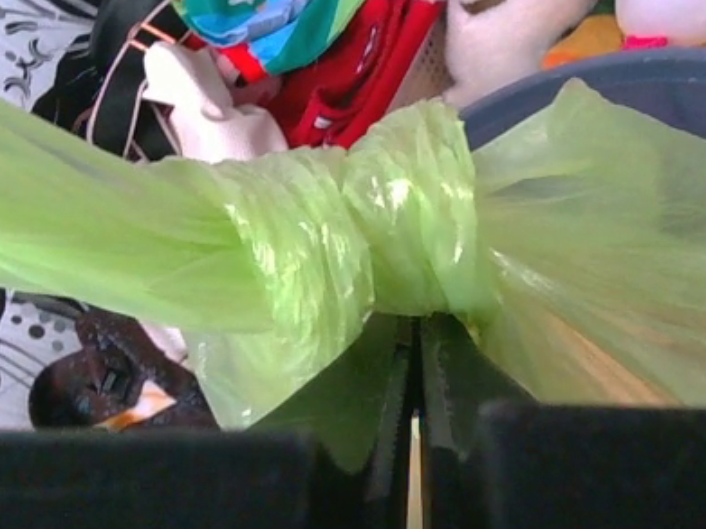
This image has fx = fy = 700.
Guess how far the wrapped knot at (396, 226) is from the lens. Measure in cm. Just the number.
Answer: 13
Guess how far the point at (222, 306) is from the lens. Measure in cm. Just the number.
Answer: 15
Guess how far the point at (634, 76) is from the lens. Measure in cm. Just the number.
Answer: 25
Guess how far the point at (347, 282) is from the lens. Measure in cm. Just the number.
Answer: 13
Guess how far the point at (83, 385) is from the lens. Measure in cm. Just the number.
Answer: 73
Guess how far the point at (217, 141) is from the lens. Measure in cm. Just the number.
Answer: 60
